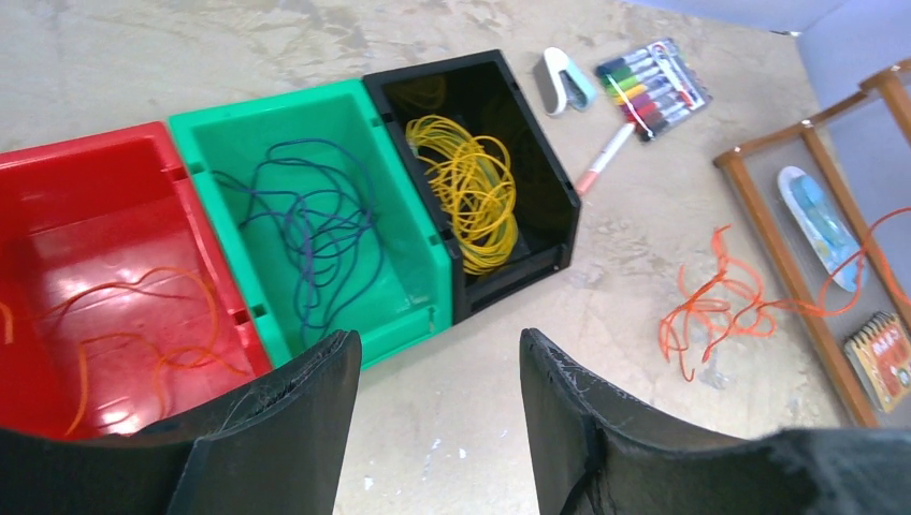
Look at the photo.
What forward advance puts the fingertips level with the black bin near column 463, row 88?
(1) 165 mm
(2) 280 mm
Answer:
(2)
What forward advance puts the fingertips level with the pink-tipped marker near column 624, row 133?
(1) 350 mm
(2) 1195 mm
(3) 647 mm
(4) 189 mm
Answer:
(1)
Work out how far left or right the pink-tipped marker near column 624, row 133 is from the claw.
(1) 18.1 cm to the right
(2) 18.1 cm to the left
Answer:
(1)
